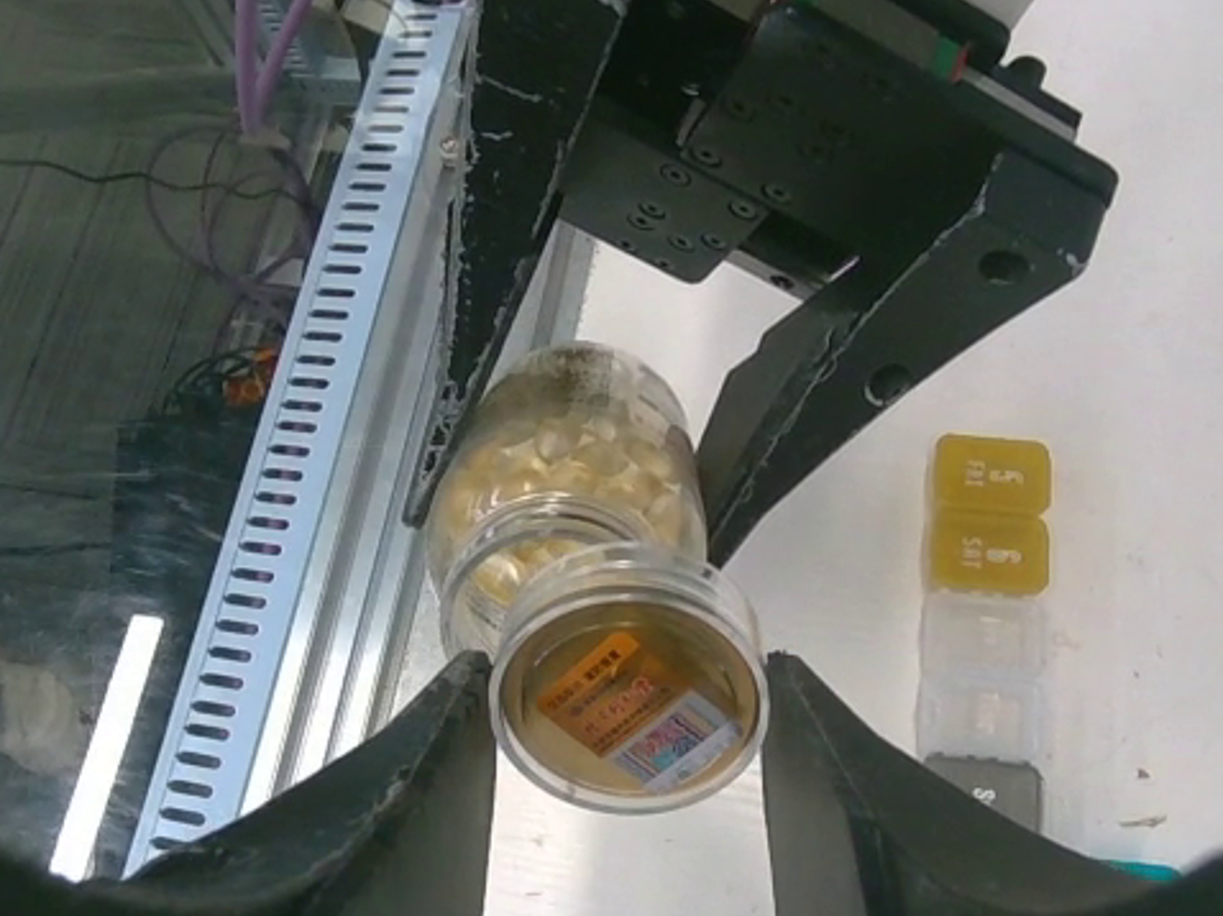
narrower than 20 mm, the bottle?
[A] No
[B] Yes
A
The bottle is how far from the camera?
[A] 84 mm
[B] 173 mm
[C] 352 mm
[D] 720 mm
B
